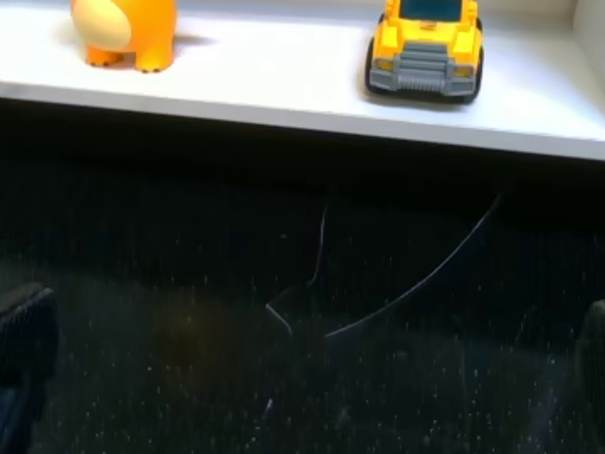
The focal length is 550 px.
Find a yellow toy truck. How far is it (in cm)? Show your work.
Location: (427, 54)
Edge pixels: (382, 17), (480, 26)
Apparent size = √((480 - 382)² + (26 - 17)²) = 98 px
True size ≈ 5.2 cm
Distance = focal length · true size / apparent size = 550 · 5.2 / 98 = 29.2 cm
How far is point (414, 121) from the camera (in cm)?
29.4
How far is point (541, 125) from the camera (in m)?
0.287
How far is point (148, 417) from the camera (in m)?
0.249
